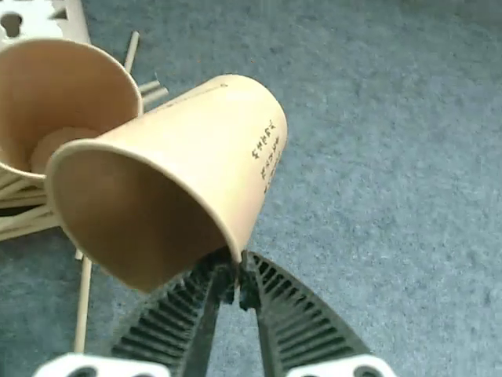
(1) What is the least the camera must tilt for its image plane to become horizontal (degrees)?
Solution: 20
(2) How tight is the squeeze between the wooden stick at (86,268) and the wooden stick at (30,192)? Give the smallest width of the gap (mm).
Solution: 51
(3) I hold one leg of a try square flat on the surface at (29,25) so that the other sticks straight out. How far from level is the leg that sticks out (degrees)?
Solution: 81
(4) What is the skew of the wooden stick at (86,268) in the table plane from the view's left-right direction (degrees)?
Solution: 90
